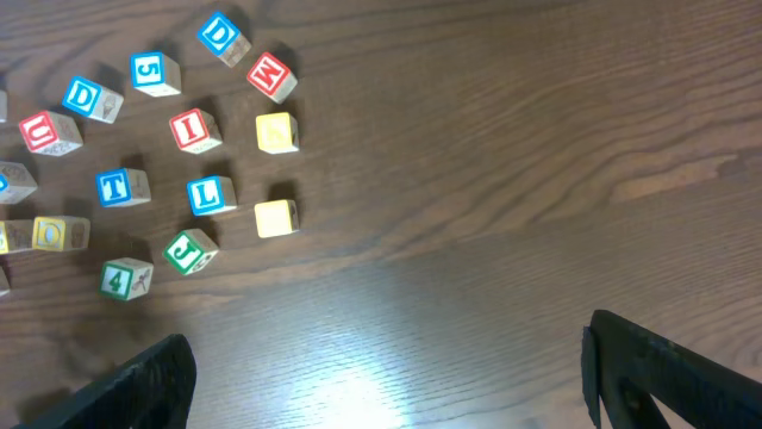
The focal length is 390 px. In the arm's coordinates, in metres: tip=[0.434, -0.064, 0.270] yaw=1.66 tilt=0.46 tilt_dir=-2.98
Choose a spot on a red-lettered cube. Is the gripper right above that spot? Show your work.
Red-lettered cube: pixel (49, 129)
Where the gripper would land: (388, 258)
Error right in the picture ~ -0.314 m
Error up in the picture ~ 0.117 m
Picture right, in the arm's axes = (cos(yaw), sin(yaw)) = (cos(1.66), sin(1.66)) = (-0.089, 0.996)
Picture up, in the arm's axes = (-sin(yaw), cos(yaw)) = (-0.996, -0.089)
Move = error right * picture right + error up * picture up = -0.314 * (-0.089, 0.996) + 0.117 * (-0.996, -0.089) = (-0.089, -0.323) m
Target = tip + move = (0.434, -0.064) + (-0.089, -0.323) = (0.345, -0.387) m
Length of the move = sqrt((-0.089)**2 + (-0.323)**2) = 0.335 m
Lined up (within 0.02 m)? 0.335 >= 0.02, so no
